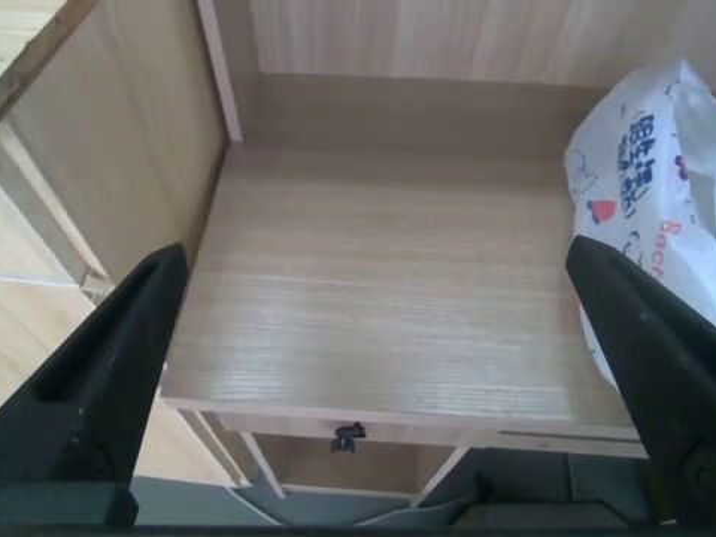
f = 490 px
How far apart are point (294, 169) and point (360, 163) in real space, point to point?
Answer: approx 7.4 cm
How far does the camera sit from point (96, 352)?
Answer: Its depth is about 8.9 cm.
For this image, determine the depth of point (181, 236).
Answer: Depth: 48.3 cm.
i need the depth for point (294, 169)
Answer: That's 55.1 cm.
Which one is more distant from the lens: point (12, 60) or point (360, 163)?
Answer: Point (360, 163) lies farther out.
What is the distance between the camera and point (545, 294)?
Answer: I'd say 47.6 cm.
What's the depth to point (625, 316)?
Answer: Approximately 10.8 cm.
